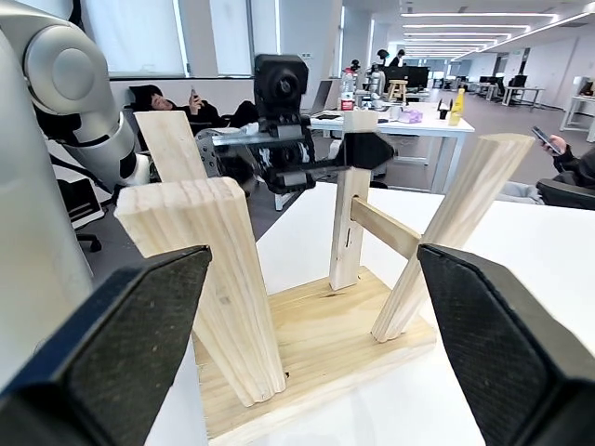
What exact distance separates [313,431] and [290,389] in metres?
0.039

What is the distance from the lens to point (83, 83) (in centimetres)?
23.7

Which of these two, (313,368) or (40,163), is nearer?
(40,163)

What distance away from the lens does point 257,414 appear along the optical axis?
0.229m

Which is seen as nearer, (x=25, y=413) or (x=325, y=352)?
(x=25, y=413)

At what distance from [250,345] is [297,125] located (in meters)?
0.178

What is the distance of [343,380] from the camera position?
0.265 m

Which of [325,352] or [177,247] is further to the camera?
[325,352]

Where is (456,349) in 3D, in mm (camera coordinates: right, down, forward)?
(39, 30, 76)

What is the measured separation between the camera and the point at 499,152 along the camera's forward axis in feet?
0.582

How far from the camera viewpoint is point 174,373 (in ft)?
0.272

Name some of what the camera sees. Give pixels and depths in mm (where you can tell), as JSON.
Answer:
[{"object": "seat board", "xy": [315, 358], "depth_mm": 280}, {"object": "legs", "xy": [209, 279]}]

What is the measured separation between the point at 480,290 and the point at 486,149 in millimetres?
151

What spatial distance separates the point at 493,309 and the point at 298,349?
0.829 feet

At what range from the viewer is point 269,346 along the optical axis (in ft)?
0.671

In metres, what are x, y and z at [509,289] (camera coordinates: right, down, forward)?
(0.044, 0.012, 0.062)

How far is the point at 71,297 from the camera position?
0.702 feet

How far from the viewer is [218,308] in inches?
6.56
